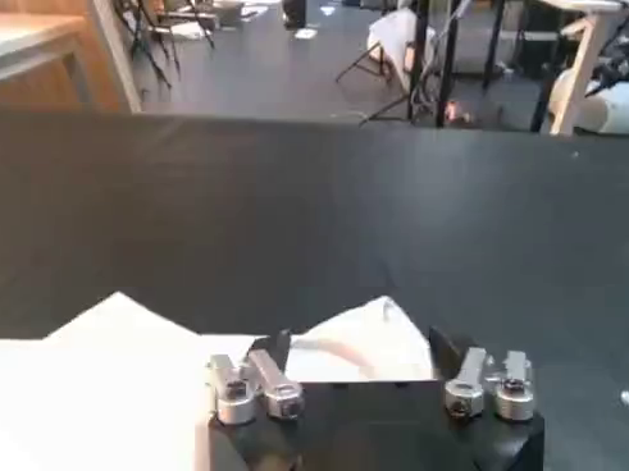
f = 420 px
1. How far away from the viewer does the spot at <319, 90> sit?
Roughly 322.9 cm
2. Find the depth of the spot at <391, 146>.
Roughly 42.1 cm
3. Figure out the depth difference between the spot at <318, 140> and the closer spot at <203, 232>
Roughly 12.2 cm
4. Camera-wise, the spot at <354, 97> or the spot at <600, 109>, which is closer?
The spot at <600, 109>
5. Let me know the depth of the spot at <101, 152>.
Roughly 42.7 cm
